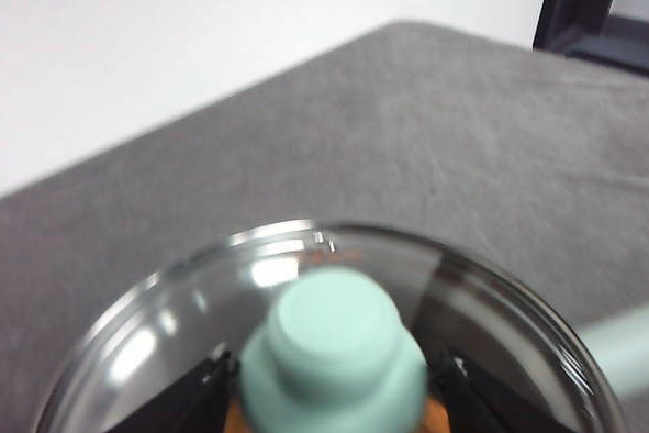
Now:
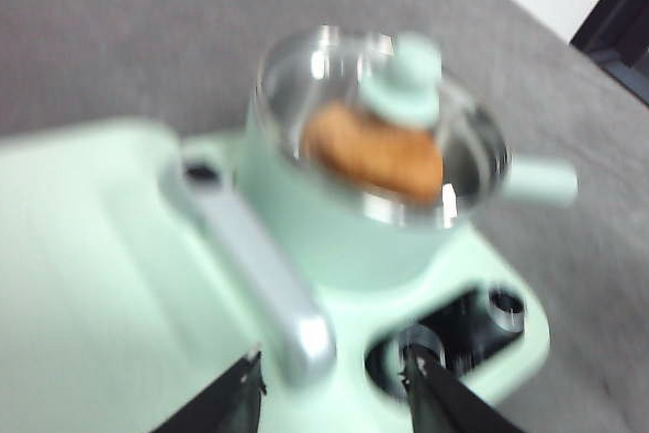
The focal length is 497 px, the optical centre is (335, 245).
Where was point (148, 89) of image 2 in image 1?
[18, 363]
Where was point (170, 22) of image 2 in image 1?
[47, 240]
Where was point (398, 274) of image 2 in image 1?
out of view
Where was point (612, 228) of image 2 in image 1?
out of view
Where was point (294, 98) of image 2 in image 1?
hidden
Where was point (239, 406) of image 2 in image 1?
on the gripper
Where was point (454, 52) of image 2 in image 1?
[417, 121]
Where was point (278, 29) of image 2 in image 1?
[192, 187]
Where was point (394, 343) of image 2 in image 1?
out of view
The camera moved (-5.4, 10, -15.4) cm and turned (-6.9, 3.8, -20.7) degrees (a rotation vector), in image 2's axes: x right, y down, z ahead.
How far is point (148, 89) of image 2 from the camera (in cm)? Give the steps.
Same point in image 1: (18, 363)
Lens distortion: small
Corrected for the turn = (18, 363) rotated by (6.9, -3.8, 20.7) degrees = (-39, 177)
Shift in x = -39 - 148 = -187 px
Pixels from centre = -39 - 335 = -374 px
Depth = (focal length * move right - pixels from centre * move ahead) / shift = (497 * (-5.4) - (-374) * (-15.4)) / (-187) = (-2683.8 - 5759.6) / (-187) = -8443.4 / (-187) = 45.2 cm
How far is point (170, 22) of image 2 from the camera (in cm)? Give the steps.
Same point in image 1: (47, 240)
Lens distortion: small
Corrected for the turn = (47, 240) rotated by (6.9, -3.8, 20.7) degrees = (28, 65)
Shift in x = 28 - 170 = -142 px
Pixels from centre = 28 - 335 = -307 px
Depth = (focal length * move right - pixels from centre * move ahead) / shift = (497 * (-5.4) - (-307) * (-15.4)) / (-142) = (-2683.8 - 4727.8) / (-142) = -7411.6 / (-142) = 52.2 cm
